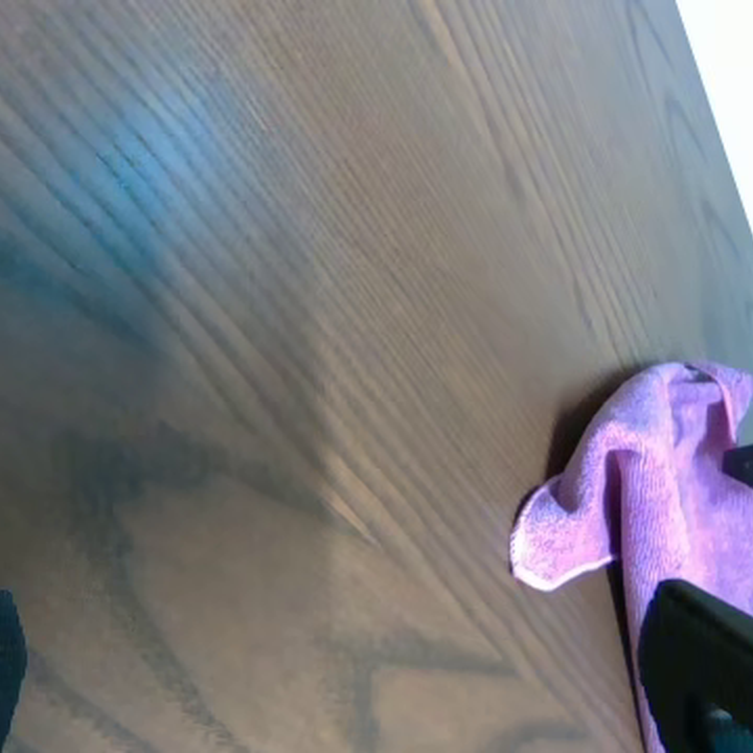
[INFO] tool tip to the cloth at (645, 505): 0.29 m
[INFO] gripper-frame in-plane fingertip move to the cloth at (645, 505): right: 0.16 m, then down: 0.13 m
